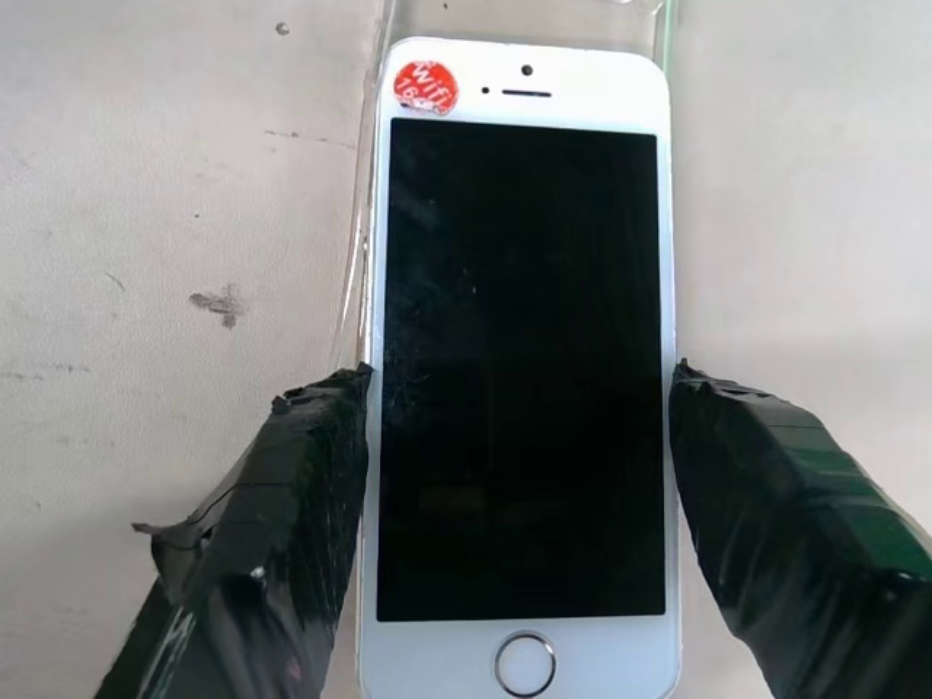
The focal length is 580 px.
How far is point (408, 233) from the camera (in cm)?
9.7
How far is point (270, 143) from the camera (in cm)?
10.5
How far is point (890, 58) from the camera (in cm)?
12.1
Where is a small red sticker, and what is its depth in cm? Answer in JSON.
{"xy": [420, 86], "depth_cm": 10.0}
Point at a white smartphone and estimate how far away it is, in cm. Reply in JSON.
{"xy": [523, 379], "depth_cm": 9.6}
